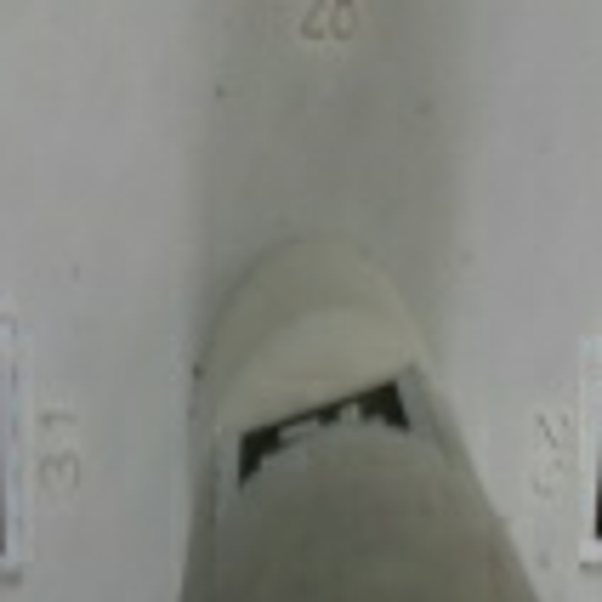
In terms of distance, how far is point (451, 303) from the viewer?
15.3 cm

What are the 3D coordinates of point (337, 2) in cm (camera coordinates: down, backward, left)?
(-2.7, -14.4, -0.6)

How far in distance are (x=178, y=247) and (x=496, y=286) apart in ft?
0.18

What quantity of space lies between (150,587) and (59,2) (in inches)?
2.23

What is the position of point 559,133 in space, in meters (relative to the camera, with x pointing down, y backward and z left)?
(-0.016, -0.151, -0.043)

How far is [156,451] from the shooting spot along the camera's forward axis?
0.497ft

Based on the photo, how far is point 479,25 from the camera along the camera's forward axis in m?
0.15

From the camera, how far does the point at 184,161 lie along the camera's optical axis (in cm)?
14.5

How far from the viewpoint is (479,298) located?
154mm

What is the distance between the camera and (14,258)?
145mm

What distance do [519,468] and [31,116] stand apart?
0.293 ft

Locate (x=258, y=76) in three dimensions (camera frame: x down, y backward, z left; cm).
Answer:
(-2.0, -14.4, 0.7)

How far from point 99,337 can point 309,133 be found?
3.9 cm

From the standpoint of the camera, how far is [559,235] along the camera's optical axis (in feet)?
0.50

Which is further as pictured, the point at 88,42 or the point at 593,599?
the point at 593,599

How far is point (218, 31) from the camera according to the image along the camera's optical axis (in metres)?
0.14

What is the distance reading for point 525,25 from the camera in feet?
0.48

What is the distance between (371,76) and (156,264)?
3.9 centimetres
